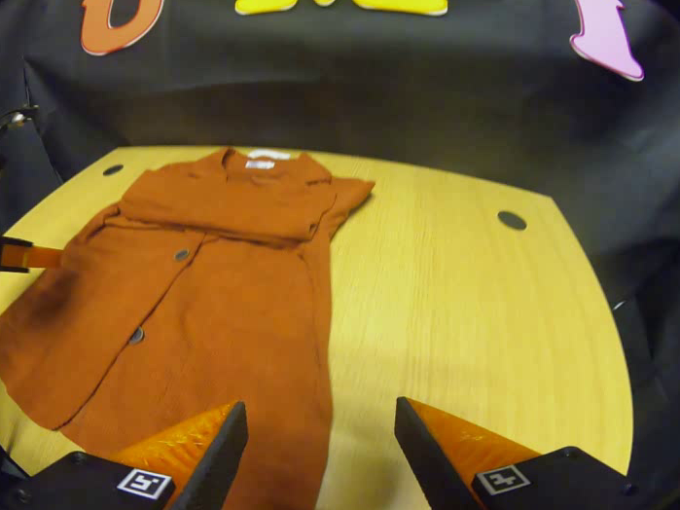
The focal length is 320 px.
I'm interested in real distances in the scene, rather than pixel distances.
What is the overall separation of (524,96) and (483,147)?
0.150 meters

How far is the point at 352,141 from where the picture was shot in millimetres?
587

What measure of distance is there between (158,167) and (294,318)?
52.9cm

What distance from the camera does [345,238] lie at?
41.8cm

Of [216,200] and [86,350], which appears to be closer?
[86,350]

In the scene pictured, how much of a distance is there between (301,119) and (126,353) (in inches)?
21.29

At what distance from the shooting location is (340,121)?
1.807 feet

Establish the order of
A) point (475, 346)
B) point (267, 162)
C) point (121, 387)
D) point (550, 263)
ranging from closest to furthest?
point (121, 387)
point (475, 346)
point (550, 263)
point (267, 162)

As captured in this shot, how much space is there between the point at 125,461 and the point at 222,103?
0.670 meters

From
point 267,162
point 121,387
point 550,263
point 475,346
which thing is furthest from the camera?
point 267,162

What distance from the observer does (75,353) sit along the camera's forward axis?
22.2 centimetres

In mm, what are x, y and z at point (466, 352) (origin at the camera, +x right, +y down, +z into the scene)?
(129, 110, 282)

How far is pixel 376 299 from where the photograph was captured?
0.336 m

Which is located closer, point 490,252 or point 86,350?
point 86,350

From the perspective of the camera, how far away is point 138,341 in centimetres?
25.0

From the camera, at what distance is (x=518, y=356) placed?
0.276m

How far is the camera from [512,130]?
1.555 ft

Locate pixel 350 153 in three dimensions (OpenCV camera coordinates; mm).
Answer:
(24, -238, 612)

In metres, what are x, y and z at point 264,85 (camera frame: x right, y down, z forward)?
(-0.138, -0.370, 0.501)

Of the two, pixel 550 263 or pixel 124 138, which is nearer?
pixel 550 263

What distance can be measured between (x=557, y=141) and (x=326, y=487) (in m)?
0.680

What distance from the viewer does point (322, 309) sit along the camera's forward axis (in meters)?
0.311

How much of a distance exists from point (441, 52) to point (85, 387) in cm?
69.5
